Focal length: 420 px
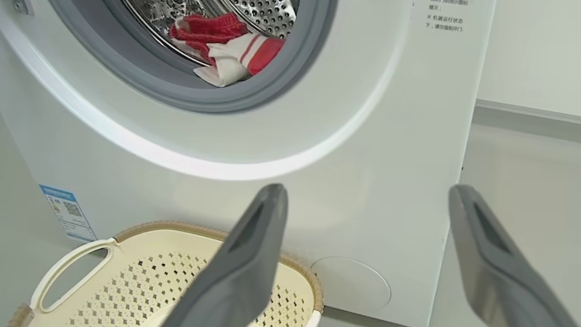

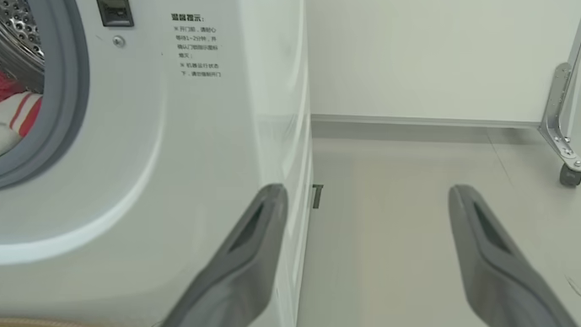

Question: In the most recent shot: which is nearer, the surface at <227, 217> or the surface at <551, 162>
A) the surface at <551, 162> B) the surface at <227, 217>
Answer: B

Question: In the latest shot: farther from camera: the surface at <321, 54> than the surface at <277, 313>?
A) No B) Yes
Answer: B

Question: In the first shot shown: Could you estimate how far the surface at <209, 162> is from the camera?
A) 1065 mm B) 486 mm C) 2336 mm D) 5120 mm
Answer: B

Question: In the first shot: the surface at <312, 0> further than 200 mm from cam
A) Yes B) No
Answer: A

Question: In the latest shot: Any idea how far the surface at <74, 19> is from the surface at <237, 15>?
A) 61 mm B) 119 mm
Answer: B

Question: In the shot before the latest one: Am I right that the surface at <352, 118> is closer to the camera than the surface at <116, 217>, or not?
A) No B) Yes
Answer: B

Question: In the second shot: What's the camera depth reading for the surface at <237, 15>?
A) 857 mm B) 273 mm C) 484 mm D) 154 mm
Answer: B

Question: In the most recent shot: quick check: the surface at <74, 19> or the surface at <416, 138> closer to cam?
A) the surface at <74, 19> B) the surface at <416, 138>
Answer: A

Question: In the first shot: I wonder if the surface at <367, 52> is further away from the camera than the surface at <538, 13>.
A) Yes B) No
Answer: B

